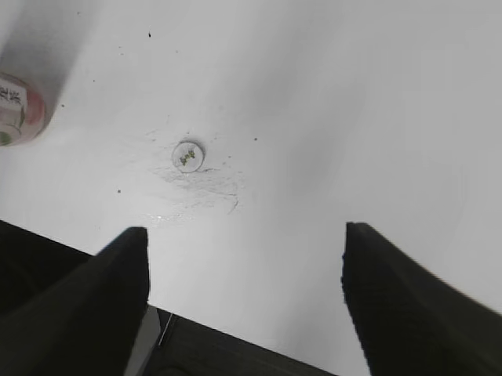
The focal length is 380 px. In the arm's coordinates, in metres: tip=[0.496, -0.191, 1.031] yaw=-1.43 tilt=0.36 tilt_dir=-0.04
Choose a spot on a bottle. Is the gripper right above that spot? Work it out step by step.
Bottle: at (21, 105)
Spot straight below the gripper: (226, 179)
Error right in the picture ≈ -0.164 m
Error up in the picture ≈ 0.066 m
Picture right, in the arm's axes = (cos(yaw), sin(yaw)) = (cos(-1.43), sin(-1.43)) = (0.140, -0.990)
Picture up, in the arm's axes = (-sin(yaw), cos(yaw)) = (0.990, 0.140)
Move = error right × picture right + error up × picture up = -0.164 × (0.140, -0.990) + 0.066 × (0.990, 0.140) = (0.042, 0.172) m
New position = tip + move = (0.496, -0.191) + (0.042, 0.172) = (0.538, -0.019) m
Length of the move = √(0.042² + 0.172²) = 0.177 m
Lined up (within 0.02 m)? 0.177 ≥ 0.02, so no
